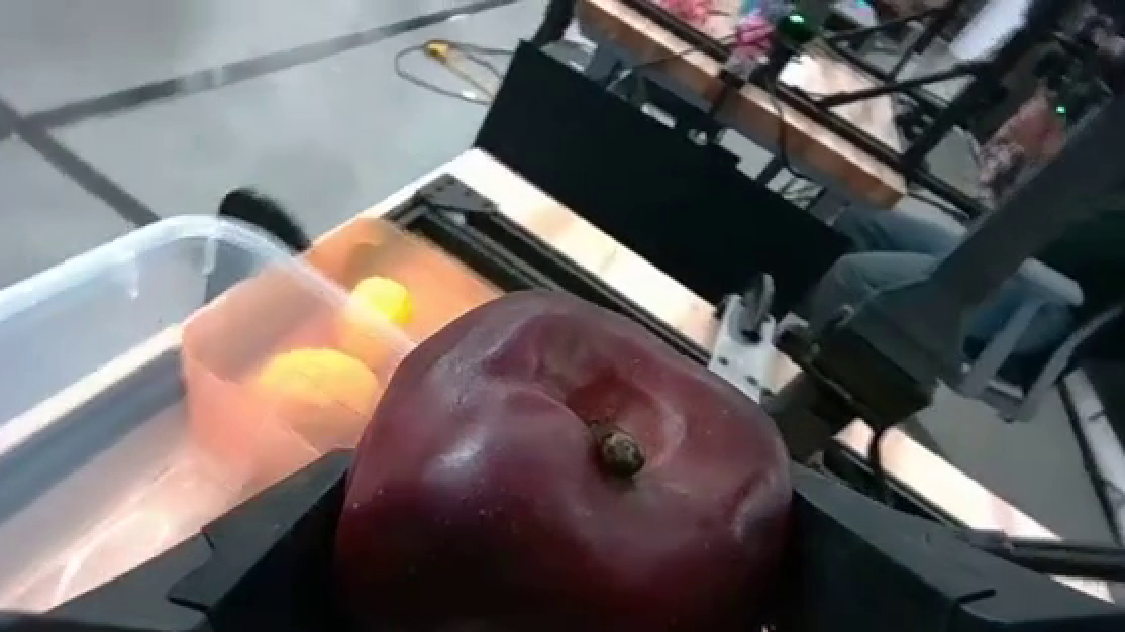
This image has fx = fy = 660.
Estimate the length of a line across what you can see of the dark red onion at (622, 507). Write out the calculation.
Physical span ≈ 5.9 cm
Opposite edges: (342, 507), (790, 507)
Span in the image = 790 - 342 = 448 px
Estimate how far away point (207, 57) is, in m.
2.195
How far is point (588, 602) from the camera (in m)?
0.074
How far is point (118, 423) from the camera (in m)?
0.341
